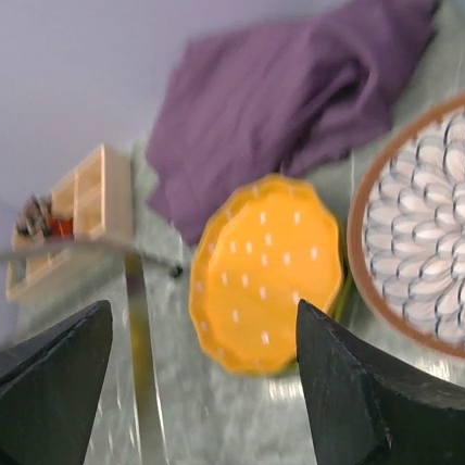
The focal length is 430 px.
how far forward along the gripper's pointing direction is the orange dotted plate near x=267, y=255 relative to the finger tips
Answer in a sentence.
Projected onto the approach axis, the distance from the fingertips to the orange dotted plate near x=267, y=255 comes to 19.9 centimeters.
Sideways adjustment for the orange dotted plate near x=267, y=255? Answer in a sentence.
To be in line with the orange dotted plate near x=267, y=255, the fingertips should slide 5.5 centimeters to the right.
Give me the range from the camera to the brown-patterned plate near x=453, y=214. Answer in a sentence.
Relative to the camera, the brown-patterned plate near x=453, y=214 sits at a depth of 33.2 centimeters.
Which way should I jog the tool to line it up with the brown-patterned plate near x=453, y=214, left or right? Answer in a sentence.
In this image, the brown-patterned plate near x=453, y=214 sits on the gripper's right.
